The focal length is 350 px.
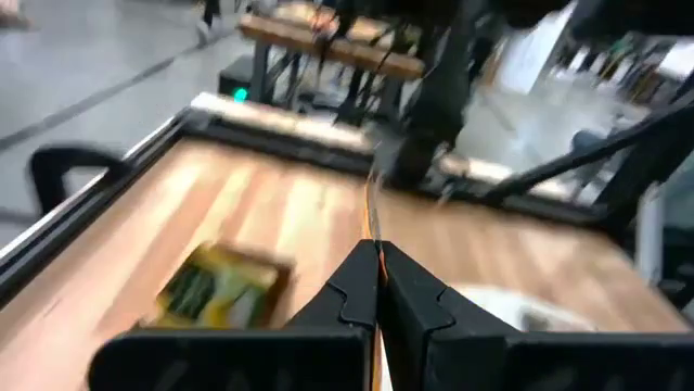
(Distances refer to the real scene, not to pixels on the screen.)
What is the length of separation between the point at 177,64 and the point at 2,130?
5.576 feet

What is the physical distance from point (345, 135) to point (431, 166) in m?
0.174

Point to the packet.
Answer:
[371,232]

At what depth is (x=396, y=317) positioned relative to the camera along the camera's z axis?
0.080 meters

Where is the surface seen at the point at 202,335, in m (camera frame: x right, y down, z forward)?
(-0.014, 0.013, 0.034)

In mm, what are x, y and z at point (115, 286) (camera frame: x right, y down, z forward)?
(-205, 77, 305)

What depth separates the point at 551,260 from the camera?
1.663ft

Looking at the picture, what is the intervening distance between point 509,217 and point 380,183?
224 millimetres

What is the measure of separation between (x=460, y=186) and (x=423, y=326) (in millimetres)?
543

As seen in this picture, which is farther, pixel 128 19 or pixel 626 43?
pixel 128 19

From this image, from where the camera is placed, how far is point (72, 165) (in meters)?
0.376

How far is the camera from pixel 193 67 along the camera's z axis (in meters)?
3.309

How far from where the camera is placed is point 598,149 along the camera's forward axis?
1.723 ft

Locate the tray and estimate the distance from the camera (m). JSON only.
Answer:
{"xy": [222, 287], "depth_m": 0.265}

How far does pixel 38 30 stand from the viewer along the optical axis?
3.079m

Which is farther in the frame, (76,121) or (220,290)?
(76,121)

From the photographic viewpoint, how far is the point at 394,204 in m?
0.527

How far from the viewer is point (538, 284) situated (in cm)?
45.2

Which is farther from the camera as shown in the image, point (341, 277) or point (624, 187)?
point (624, 187)
